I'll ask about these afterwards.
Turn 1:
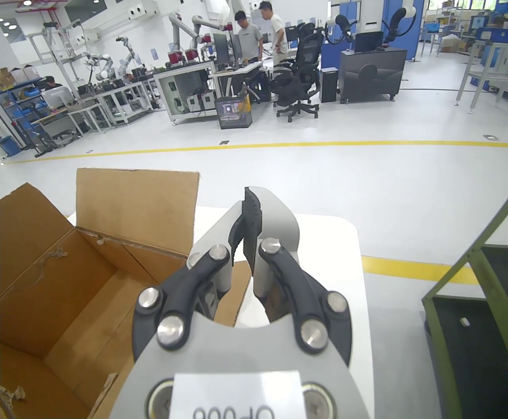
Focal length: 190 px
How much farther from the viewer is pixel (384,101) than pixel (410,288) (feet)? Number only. 6.4
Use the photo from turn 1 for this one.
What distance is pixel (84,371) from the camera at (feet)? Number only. 1.0
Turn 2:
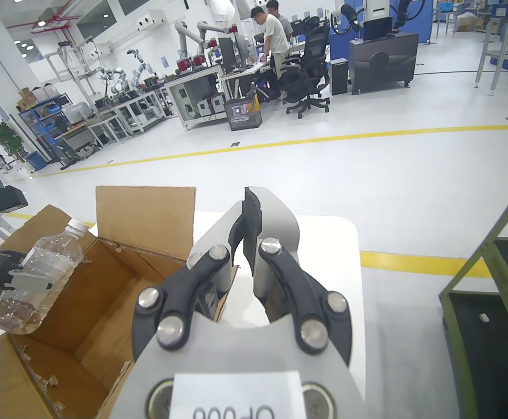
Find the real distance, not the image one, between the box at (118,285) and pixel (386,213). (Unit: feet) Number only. 4.6
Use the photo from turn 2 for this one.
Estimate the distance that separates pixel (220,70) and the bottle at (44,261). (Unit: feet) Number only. 11.1
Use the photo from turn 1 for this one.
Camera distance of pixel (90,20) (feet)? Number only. 15.0
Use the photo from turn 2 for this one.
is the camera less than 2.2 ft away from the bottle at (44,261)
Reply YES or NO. YES.
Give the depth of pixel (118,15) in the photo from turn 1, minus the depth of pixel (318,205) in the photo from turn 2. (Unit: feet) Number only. 10.3
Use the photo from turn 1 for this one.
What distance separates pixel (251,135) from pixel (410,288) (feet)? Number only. 7.5
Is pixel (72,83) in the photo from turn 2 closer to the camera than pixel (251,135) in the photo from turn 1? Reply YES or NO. NO.
